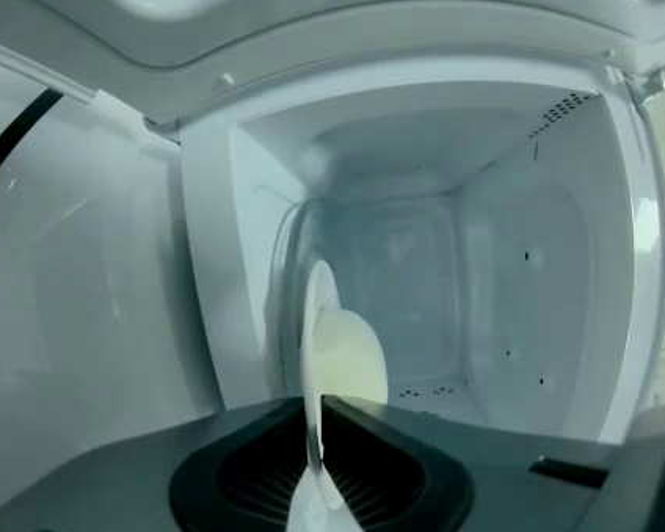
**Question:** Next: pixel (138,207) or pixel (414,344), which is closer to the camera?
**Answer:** Should be pixel (138,207).

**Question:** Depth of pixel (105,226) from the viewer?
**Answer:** I'd say 7.3 cm.

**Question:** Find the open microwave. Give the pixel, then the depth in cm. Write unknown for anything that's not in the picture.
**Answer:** (510,275), 21.1 cm

